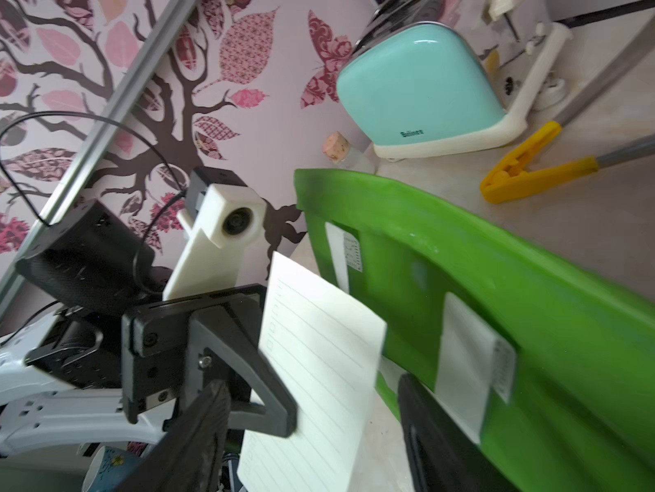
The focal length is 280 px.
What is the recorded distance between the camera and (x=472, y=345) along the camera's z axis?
11.4 centimetres

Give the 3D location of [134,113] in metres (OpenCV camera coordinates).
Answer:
(-0.370, -0.236, 0.500)

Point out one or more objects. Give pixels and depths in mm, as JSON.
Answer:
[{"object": "bag", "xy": [568, 320], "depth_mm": 78}]

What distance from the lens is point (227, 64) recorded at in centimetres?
53.5

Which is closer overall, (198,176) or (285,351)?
(285,351)

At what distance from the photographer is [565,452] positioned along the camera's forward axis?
0.321 ft

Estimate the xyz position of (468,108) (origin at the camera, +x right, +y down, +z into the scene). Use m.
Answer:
(0.181, -0.166, 0.362)

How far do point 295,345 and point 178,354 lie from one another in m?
0.084

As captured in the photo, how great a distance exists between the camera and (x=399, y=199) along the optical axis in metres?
0.143

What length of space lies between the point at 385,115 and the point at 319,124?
0.231 m

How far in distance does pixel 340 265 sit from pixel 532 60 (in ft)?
1.232

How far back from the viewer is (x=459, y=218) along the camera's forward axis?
0.354 feet

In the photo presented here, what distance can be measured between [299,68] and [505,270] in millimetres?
633

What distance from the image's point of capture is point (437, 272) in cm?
13.8

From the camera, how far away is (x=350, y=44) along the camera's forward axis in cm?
62.3

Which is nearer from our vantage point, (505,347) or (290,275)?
(505,347)

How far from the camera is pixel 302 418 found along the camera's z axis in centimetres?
13.6
